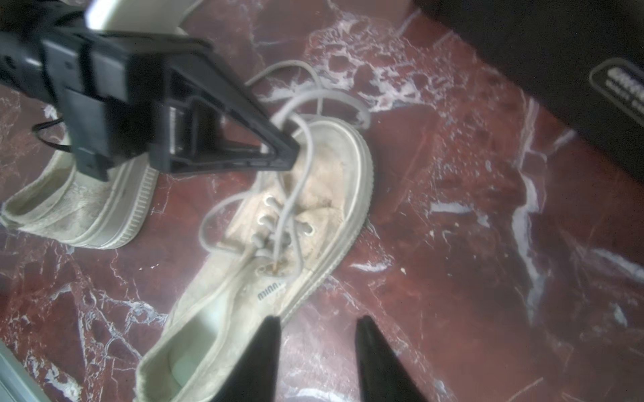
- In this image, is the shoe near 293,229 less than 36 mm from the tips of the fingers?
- no
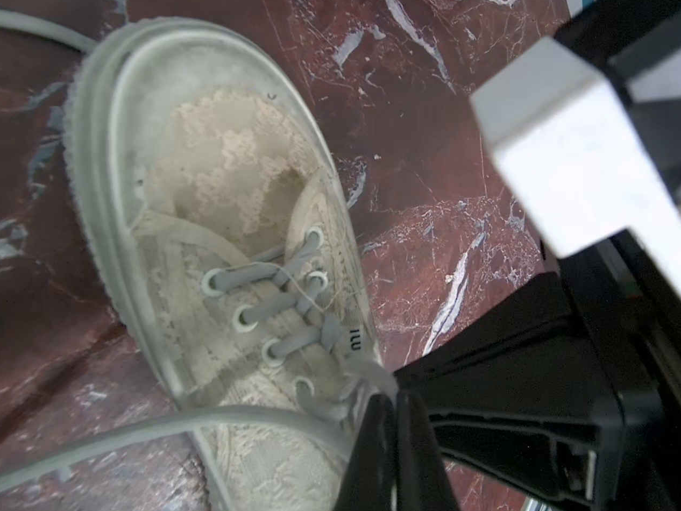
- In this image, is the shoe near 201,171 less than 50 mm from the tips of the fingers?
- no
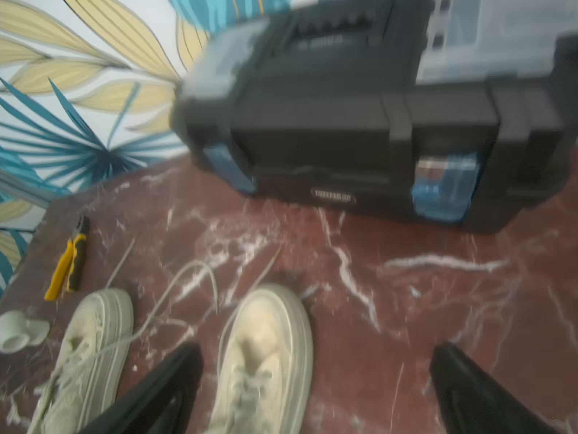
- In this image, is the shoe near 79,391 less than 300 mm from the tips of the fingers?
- no
